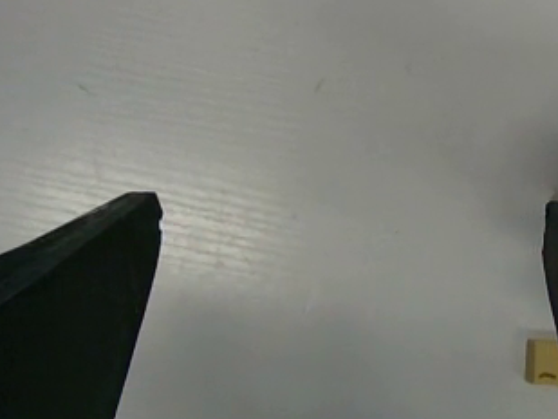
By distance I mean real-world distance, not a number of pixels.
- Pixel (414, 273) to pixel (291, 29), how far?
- 0.143 m
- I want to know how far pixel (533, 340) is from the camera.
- 0.360 m
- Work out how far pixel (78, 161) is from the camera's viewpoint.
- 0.356 m
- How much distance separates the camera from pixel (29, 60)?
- 0.358 m
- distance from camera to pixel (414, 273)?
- 0.364 m
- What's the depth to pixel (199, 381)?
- 0.350 m
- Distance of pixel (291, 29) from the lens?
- 0.371 m
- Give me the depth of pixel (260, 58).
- 0.369 m
